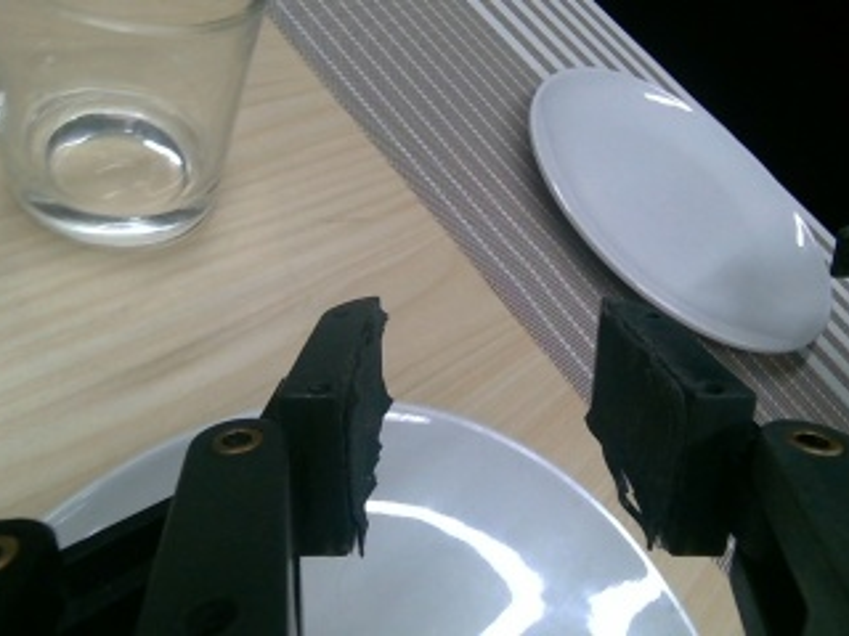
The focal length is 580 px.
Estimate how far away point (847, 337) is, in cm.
34.4
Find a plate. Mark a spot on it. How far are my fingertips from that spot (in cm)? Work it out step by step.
Where the fingertips would meet: at (494, 350), depth: about 11.2 cm
Plate: at (680, 208), depth: about 33.2 cm
Ahead = object depth - fingertip depth = 33.2 - 11.2 = 22.0 cm
Right of the fingertips: about 12.9 cm
Down from the fingertips: about -7.0 cm
Distance = sqrt(ahead^2 + right^2 + down^2) = sqrt(22.0^2 + 12.9^2 + (-7.0)^2) = 26.4 cm
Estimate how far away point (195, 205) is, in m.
0.189
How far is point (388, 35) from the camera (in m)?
0.317
